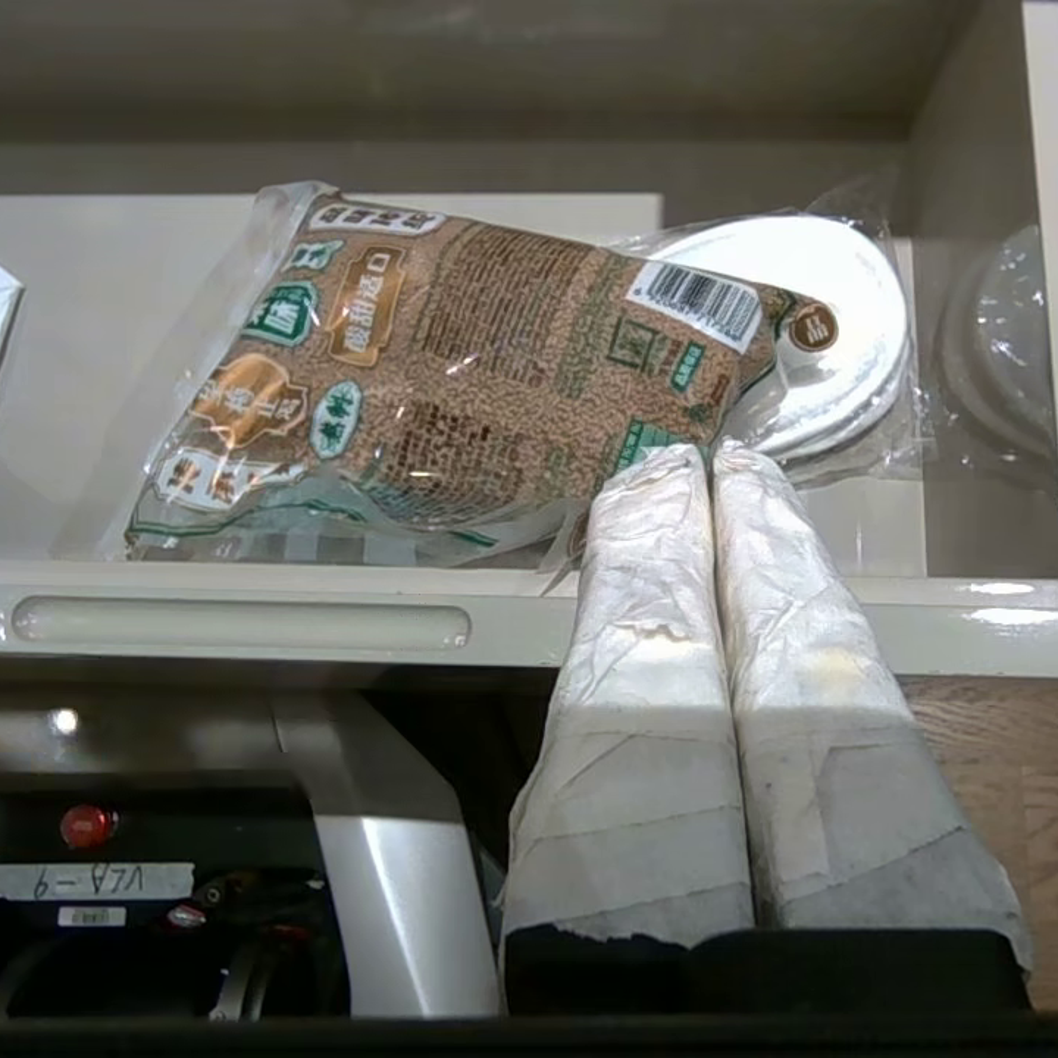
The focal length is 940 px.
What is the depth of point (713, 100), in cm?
42.8
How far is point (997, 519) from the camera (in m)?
0.309
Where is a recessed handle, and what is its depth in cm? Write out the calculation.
Pixel: (243, 620)
Edges: (12, 620), (470, 628)
Size in the image = sqrt((470 - 12)**2 + (628 - 620)**2) = 458 px
Real size ~ 9.8 cm
Distance = focal length * real size / size in the image = 940 * 9.8 / 458 = 20.1 cm
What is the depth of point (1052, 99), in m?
0.274
